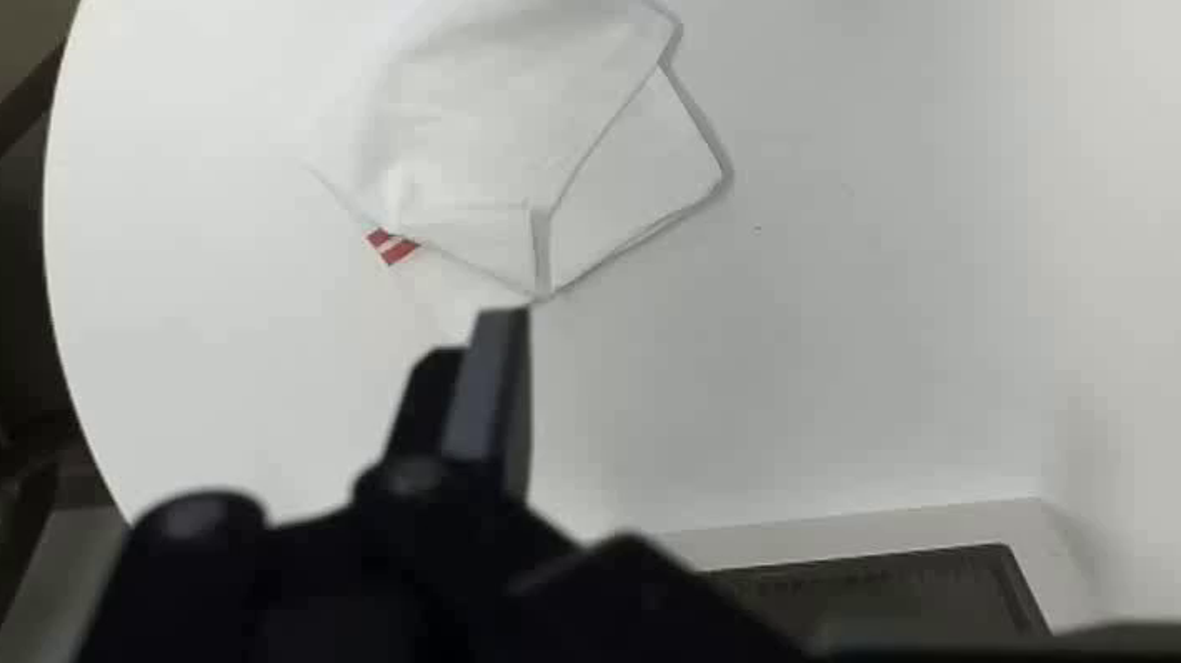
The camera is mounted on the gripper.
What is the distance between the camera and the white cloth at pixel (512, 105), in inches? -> Looks like 27.0 in.
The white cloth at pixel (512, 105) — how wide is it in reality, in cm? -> 22.5 cm wide.
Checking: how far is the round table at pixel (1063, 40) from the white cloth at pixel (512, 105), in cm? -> Looks like 30.9 cm.
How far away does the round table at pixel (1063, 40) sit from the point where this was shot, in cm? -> Estimated at 67.8 cm.
